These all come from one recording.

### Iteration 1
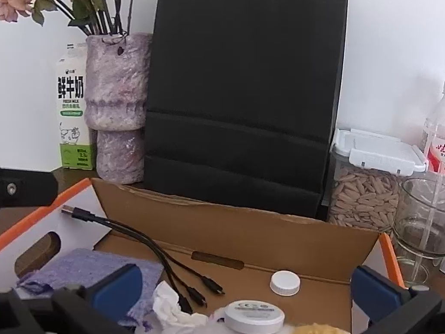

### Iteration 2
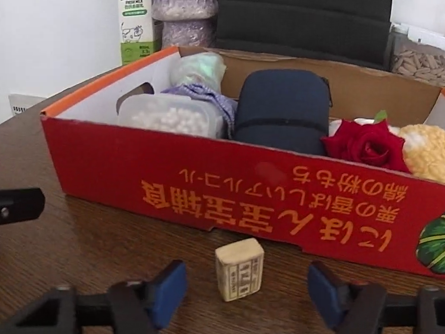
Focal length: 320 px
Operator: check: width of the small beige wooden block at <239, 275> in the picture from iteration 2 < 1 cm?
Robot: no
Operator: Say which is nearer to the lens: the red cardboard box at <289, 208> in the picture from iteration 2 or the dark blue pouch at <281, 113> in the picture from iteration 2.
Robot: the red cardboard box
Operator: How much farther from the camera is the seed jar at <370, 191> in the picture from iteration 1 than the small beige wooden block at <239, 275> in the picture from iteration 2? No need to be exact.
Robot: 21 cm
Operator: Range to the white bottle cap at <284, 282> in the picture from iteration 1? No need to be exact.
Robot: 31 cm
